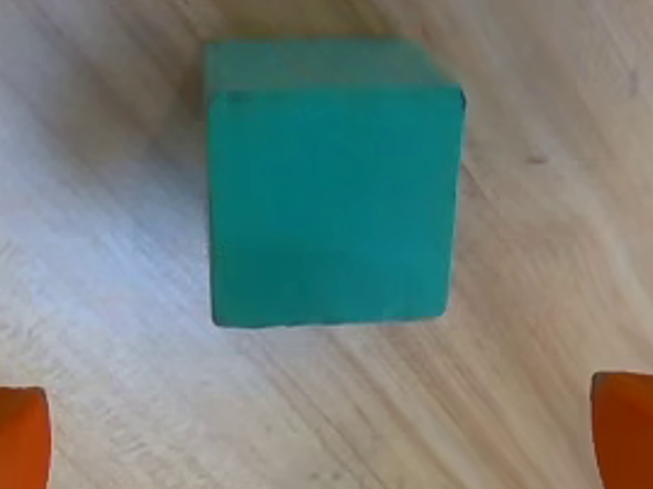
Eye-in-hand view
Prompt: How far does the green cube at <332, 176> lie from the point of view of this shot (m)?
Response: 0.155

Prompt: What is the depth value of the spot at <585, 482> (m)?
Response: 0.236

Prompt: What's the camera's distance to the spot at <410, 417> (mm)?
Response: 221

